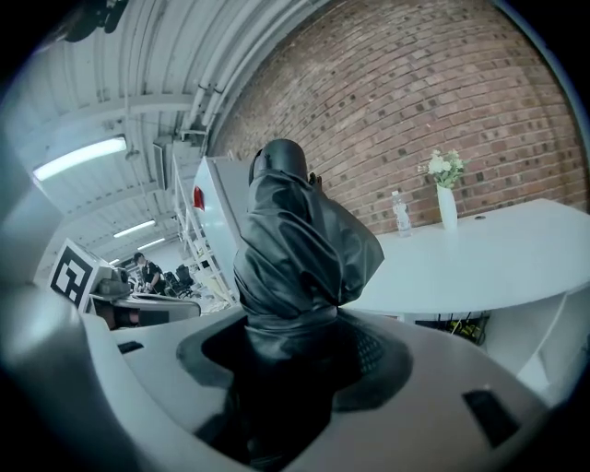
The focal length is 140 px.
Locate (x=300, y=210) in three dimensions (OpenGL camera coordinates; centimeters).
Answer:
(0.3, 2.0, -9.1)

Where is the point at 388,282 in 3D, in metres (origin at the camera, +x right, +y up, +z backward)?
(0.273, -0.123, -0.355)

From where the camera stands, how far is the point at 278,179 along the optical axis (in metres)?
0.093

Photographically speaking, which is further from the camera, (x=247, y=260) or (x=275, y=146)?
(x=275, y=146)

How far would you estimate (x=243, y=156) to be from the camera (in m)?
1.274

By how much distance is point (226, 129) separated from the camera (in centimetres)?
130.1

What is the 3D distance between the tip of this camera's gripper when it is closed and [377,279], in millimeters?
396

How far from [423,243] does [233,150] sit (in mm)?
1830

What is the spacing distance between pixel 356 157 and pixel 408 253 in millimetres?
589

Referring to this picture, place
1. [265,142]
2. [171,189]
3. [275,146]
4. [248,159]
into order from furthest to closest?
1. [171,189]
2. [248,159]
3. [265,142]
4. [275,146]

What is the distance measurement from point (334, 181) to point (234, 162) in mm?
623

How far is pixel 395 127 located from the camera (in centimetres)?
49.8

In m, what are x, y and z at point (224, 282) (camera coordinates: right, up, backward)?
(-0.583, -0.347, -1.057)

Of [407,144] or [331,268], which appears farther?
[407,144]

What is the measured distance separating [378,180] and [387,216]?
0.681ft

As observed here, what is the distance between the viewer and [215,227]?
0.770m

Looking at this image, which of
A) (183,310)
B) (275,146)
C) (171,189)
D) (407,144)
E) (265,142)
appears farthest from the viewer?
(171,189)

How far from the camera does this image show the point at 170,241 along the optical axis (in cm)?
403.5

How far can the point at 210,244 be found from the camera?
0.951 meters

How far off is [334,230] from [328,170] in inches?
34.35

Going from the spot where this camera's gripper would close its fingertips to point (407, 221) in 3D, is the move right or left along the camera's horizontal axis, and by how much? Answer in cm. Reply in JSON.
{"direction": "right", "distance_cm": 52.3}

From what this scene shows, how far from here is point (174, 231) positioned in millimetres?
3675

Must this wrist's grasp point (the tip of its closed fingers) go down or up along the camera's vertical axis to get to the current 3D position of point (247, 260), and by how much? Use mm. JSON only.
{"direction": "up", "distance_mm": 41}

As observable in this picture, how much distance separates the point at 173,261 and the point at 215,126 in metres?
4.763

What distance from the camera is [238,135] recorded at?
121.7cm

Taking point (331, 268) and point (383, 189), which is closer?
point (331, 268)

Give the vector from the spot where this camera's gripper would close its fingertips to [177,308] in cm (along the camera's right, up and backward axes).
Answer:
(-13.3, -2.8, -2.1)
